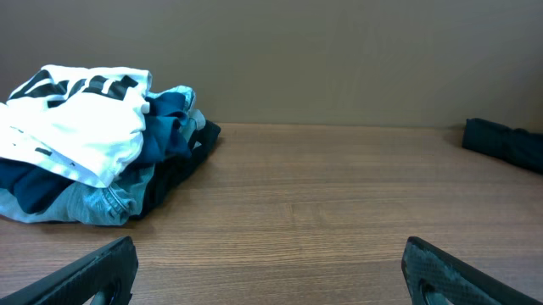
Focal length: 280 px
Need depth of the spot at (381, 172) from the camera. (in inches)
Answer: 19.1
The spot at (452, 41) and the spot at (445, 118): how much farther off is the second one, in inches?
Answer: 4.1
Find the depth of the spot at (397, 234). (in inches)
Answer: 14.0
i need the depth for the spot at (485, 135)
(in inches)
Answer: 22.5
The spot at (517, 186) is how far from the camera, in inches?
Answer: 18.8
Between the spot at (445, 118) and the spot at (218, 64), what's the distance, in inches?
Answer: 21.9
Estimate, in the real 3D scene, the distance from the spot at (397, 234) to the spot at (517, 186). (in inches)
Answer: 11.8
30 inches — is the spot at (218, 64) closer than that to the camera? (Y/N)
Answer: Y
